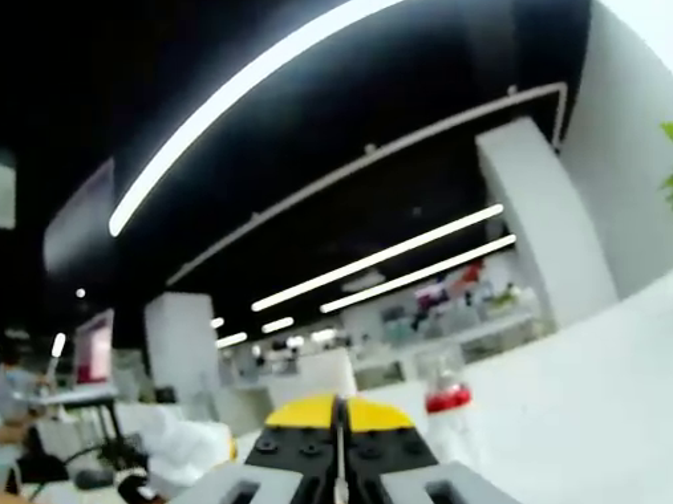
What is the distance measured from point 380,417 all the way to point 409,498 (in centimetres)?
4.2

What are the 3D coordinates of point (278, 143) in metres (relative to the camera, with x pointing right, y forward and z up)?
(-0.563, 2.549, 1.051)

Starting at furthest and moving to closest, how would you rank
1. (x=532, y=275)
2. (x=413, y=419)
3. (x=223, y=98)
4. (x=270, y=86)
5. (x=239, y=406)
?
(x=239, y=406), (x=532, y=275), (x=270, y=86), (x=223, y=98), (x=413, y=419)

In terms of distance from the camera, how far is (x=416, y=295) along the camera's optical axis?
15.548 ft

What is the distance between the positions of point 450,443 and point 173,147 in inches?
88.68

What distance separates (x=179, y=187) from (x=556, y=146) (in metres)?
4.651

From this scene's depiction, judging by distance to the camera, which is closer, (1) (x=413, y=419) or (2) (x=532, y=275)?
(1) (x=413, y=419)

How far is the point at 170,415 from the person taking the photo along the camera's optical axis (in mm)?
155

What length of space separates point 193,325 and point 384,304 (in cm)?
331.0

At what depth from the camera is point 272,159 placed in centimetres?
271.4

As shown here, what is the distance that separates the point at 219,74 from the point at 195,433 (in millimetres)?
2199

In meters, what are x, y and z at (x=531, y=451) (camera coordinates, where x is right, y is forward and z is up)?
(0.224, 0.202, -0.223)

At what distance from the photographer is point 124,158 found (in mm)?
1914

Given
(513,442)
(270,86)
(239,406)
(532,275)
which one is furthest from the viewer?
(239,406)

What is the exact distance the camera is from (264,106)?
2.136 metres

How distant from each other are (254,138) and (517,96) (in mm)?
2606

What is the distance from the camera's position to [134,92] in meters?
1.457

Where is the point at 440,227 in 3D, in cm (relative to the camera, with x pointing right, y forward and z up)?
(171.8, 447.7, 42.9)

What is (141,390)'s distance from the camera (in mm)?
3264

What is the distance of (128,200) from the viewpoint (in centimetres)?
202.4

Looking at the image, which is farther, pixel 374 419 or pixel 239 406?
pixel 239 406

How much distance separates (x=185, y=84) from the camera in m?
1.605

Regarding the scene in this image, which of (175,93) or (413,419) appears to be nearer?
(413,419)
